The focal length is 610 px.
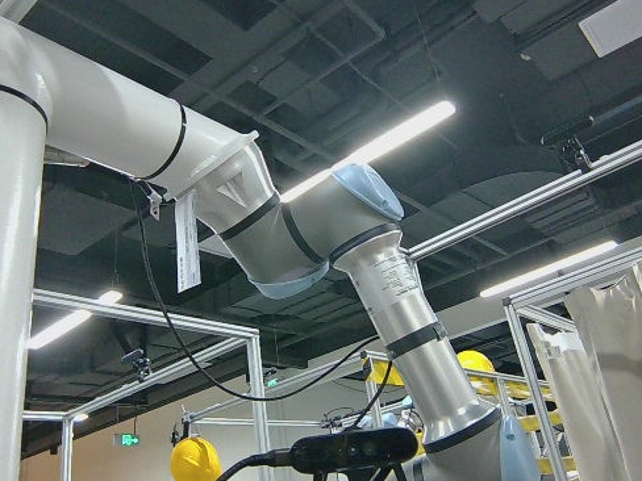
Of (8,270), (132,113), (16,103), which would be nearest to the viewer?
(8,270)

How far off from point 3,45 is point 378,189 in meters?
0.50

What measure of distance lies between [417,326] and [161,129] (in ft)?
1.42

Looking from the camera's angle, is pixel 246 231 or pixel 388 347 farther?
pixel 246 231

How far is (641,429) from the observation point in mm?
1758

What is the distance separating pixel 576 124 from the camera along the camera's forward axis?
54.56 inches

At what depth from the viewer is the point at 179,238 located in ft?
2.80

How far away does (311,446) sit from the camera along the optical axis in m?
0.48

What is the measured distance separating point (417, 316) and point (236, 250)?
0.949ft

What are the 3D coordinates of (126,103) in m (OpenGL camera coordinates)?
(-0.245, 0.174, -0.766)

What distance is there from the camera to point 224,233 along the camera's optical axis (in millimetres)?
916

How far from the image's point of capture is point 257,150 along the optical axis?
91.5cm

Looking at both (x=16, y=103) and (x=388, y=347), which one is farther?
(x=388, y=347)

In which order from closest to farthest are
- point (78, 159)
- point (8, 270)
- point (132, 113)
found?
point (8, 270)
point (132, 113)
point (78, 159)

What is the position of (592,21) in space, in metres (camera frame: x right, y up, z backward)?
(1.770, 1.428, -3.882)

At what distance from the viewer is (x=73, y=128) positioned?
0.73 meters

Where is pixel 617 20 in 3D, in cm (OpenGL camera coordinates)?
(194.5, 144.5, -390.1)

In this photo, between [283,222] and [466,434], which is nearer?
[466,434]

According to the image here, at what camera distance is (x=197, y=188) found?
86.3 cm

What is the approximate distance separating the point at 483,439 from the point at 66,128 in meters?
0.64

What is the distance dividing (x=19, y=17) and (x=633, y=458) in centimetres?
185.2

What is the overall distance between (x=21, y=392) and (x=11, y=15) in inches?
18.95

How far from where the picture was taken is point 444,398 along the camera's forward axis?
2.641 ft
